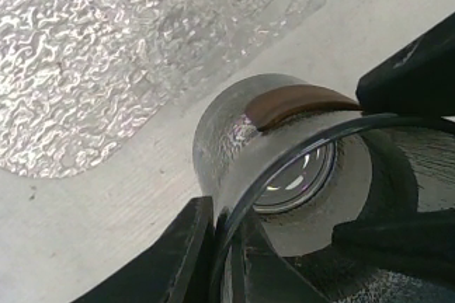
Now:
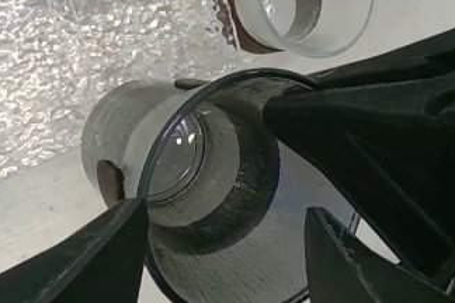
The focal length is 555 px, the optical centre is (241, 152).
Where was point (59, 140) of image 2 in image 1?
[146, 104]
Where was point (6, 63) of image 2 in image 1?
[69, 45]
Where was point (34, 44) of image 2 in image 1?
[88, 15]
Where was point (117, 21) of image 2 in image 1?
out of view
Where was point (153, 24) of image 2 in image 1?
out of view
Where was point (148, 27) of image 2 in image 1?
out of view
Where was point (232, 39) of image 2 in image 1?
out of view
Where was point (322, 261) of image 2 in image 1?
on the gripper
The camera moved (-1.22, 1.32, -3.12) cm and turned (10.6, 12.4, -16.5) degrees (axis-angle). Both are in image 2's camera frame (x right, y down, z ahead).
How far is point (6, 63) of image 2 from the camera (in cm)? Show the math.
In image 1: (69, 45)
Lens distortion: small
Without the rotation = (69, 45) rotated by (-10.6, -12.4, 16.5) degrees = (-39, 78)
Parallax in x = -39 − 6 = -45 px
Pixels from centre = -39 − 241 = -280 px
Depth = (focal length × move right − pixels from centre × move ahead) / parallax = (555 × (-1.22) − (-280) × (-3.12)) / (-45) = (-677.1 − 873.6) / (-45) = -1550.7 / (-45) = 34.5 cm
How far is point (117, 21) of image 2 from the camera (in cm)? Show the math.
In image 1: out of view, so can't triangulate
Depth by eye ≈ 38.1 cm
